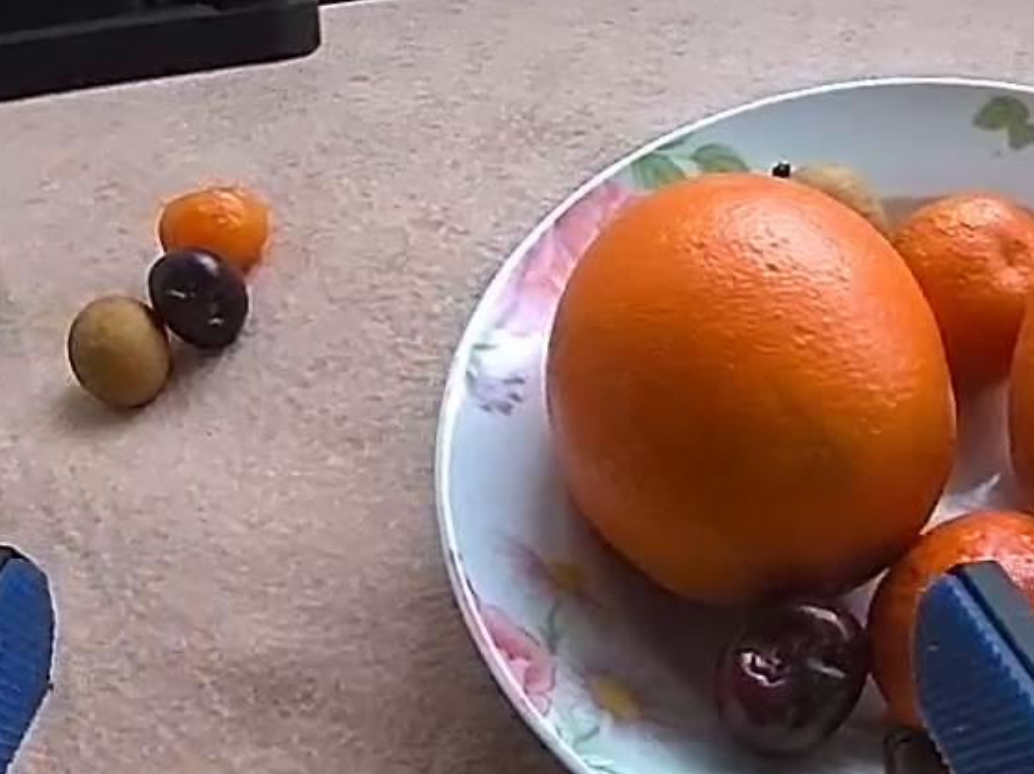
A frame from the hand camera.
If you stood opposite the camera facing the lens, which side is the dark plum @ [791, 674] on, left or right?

left

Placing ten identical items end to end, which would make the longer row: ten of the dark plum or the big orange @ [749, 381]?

the big orange

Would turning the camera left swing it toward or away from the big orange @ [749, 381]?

away from

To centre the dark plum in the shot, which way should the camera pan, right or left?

right

